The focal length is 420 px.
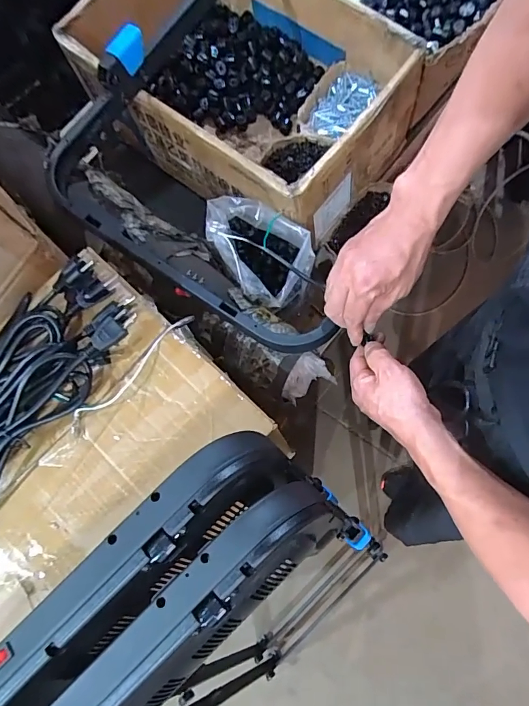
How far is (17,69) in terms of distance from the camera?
1.615m

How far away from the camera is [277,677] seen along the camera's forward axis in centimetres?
107.1

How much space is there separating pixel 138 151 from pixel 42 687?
0.945 m

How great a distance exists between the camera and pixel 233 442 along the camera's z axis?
0.375 meters

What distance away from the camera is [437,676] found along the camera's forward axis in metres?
1.143

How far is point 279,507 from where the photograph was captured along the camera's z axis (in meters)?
0.339

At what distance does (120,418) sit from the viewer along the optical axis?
495mm

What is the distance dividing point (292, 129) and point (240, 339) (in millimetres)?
538

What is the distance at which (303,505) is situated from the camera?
352 mm

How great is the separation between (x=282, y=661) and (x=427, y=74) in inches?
57.21

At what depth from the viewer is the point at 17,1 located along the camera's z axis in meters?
1.468

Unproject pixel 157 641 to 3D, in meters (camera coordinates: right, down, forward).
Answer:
(-0.084, 0.235, 0.305)

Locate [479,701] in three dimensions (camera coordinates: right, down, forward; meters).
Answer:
(0.700, 1.135, 1.088)

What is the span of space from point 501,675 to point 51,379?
159.5cm

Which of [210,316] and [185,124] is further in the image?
[185,124]

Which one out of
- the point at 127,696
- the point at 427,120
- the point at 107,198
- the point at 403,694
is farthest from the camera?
the point at 403,694

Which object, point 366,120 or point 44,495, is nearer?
point 44,495

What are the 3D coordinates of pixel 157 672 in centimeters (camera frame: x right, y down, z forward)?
(-8.7, 26.4, 30.5)

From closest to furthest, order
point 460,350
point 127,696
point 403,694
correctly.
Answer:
1. point 127,696
2. point 460,350
3. point 403,694

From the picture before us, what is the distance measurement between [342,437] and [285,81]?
3.057 feet

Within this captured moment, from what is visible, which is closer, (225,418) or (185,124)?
(225,418)

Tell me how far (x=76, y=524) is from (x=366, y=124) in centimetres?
68.8

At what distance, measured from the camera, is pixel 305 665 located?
3.666 feet
